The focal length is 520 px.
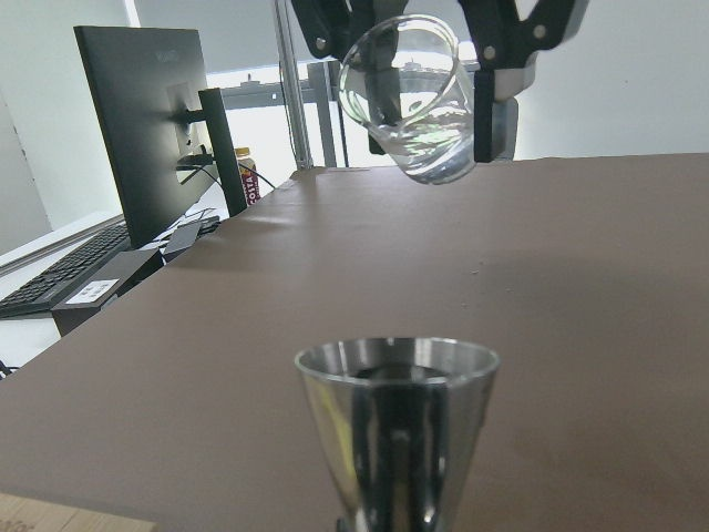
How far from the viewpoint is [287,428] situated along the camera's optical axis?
16.94 inches

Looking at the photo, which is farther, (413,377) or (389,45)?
(389,45)

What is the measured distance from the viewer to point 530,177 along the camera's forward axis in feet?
3.304

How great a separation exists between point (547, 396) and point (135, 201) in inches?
25.18

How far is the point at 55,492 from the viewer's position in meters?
0.393

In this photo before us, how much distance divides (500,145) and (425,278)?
16.86 inches

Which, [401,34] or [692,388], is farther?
[692,388]

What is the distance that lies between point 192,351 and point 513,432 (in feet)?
1.120

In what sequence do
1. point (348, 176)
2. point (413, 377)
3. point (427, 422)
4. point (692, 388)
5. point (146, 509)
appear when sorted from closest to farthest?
point (427, 422)
point (413, 377)
point (146, 509)
point (692, 388)
point (348, 176)

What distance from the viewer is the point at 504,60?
21.4 centimetres

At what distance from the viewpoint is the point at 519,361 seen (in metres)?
0.476

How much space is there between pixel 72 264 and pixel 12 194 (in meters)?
1.231

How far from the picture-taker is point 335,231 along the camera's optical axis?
0.855m

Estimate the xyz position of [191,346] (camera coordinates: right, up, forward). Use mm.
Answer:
(-182, -86, 571)

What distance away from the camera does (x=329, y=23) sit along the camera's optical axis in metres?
0.244

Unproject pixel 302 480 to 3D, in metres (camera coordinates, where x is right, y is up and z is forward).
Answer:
(-0.038, -0.155, 0.377)

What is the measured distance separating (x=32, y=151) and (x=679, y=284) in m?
2.157

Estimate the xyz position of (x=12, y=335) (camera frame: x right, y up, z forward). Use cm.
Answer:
(-56.6, -11.0, 84.9)

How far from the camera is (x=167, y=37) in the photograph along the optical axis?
3.110 feet

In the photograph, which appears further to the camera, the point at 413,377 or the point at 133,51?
the point at 133,51

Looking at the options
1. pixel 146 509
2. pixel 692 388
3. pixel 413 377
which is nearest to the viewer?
pixel 413 377

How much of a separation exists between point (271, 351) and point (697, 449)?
1.235ft

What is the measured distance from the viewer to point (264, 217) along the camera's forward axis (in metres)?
0.968
